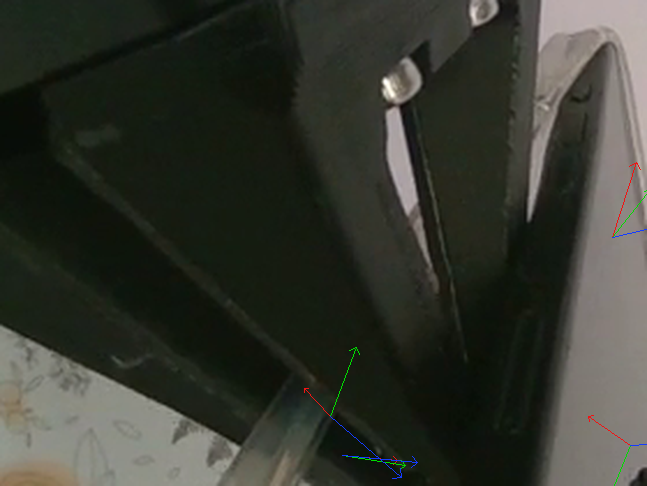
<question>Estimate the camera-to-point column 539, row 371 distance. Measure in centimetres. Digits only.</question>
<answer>10</answer>
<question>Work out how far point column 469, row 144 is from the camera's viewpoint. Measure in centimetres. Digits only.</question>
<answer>12</answer>
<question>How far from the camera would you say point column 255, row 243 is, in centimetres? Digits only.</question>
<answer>9</answer>
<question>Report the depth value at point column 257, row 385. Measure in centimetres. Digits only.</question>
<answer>11</answer>
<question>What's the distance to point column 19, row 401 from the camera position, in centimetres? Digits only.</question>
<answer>38</answer>
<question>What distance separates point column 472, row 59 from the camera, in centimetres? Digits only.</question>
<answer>12</answer>
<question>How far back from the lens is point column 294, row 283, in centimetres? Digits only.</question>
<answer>9</answer>
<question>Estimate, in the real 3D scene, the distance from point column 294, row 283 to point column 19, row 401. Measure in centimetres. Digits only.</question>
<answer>32</answer>
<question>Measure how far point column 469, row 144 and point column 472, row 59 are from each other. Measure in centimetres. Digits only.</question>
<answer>1</answer>
